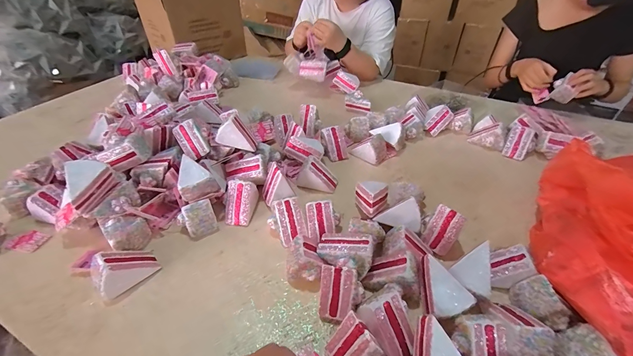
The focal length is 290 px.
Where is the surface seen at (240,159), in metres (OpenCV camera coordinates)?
(-0.175, -0.043, 0.657)

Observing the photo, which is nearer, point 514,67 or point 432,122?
point 432,122

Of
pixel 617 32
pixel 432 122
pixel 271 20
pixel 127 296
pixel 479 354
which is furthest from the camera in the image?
pixel 271 20

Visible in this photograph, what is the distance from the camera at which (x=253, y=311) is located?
1.525ft

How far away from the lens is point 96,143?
2.530 ft

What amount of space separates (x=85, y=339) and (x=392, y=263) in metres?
0.491

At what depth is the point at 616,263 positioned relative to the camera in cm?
40.6

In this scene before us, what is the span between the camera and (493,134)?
80.7 cm

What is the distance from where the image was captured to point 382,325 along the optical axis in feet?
1.311

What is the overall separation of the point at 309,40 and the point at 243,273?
0.902 m

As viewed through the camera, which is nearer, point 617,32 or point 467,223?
point 467,223

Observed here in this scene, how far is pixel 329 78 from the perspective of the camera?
112.3cm

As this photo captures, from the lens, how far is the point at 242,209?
0.600 metres

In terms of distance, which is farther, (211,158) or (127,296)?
(211,158)

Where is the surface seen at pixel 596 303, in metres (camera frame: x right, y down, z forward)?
(0.378, 0.170, 0.385)

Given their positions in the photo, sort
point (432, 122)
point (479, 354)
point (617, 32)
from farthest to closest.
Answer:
point (617, 32) > point (432, 122) > point (479, 354)

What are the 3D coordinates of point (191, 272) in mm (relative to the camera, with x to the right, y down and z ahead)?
(-228, 172, 522)

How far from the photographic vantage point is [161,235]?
1.937ft

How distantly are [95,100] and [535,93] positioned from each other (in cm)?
161.9

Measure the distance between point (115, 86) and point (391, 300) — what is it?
1289 millimetres

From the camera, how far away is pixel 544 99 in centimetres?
103.3

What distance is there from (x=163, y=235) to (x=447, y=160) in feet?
2.487

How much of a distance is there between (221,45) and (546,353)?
1534 mm
